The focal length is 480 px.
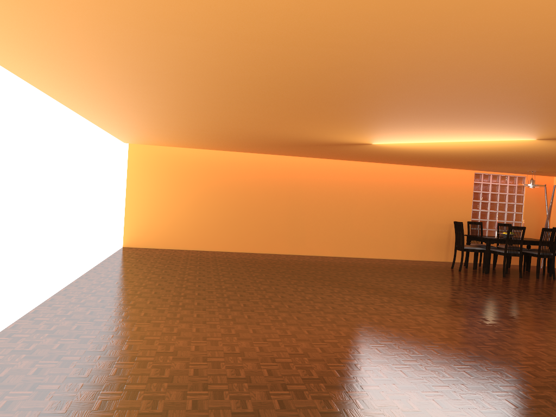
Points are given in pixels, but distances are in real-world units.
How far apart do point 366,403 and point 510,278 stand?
19.0ft

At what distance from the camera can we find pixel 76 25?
6.95 ft

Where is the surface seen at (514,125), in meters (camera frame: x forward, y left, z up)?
(3.87, -1.90, 0.67)

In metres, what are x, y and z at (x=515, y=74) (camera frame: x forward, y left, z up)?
(2.44, -1.21, 0.68)

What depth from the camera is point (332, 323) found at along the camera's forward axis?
399 cm

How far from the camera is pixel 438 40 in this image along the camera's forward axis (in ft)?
6.63

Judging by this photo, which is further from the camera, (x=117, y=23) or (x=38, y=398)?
(x=38, y=398)

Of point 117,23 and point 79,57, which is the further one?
point 79,57

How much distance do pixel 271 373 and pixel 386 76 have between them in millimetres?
1794

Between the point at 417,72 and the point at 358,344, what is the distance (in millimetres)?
1929

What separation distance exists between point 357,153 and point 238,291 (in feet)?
9.71

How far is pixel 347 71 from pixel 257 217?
6.00 metres

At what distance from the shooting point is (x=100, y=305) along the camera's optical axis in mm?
4092

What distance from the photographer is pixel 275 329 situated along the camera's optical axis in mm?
3701

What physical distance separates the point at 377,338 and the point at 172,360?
1.57 metres

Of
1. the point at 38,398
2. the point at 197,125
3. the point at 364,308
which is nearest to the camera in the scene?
the point at 38,398

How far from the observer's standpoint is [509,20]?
1.76 meters

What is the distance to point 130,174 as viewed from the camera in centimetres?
812

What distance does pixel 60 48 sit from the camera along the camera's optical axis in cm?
249

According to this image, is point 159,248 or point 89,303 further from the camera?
point 159,248

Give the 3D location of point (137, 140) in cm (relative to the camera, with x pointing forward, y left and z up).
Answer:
(710, 208, 100)

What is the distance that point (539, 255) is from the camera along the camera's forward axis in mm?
7563

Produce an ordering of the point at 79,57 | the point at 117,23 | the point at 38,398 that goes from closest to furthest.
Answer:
the point at 117,23 < the point at 38,398 < the point at 79,57
